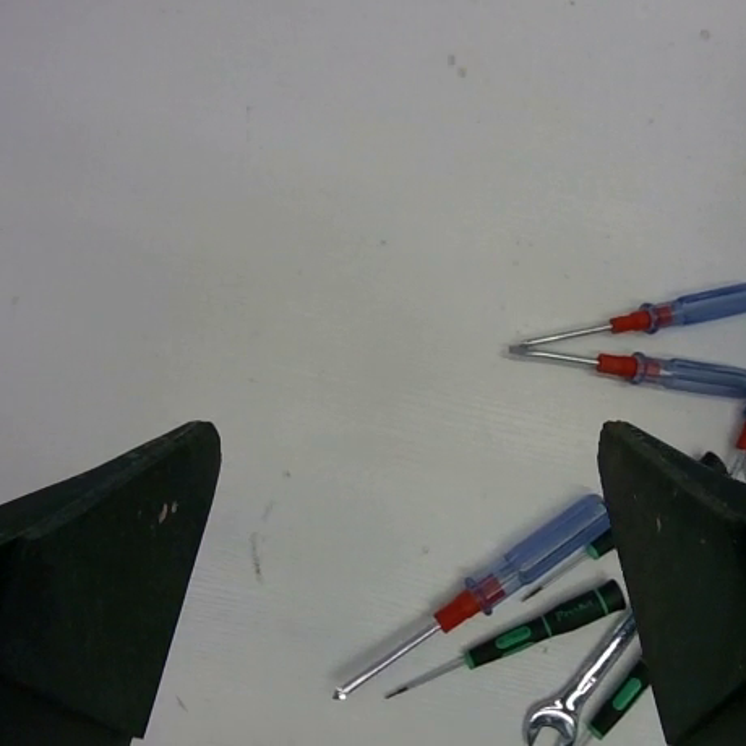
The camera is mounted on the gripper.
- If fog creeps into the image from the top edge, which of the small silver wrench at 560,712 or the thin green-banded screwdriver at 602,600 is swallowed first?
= the thin green-banded screwdriver
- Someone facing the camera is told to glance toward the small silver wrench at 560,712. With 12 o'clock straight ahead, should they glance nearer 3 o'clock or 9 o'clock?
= 9 o'clock
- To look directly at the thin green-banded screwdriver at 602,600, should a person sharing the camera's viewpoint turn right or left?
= right
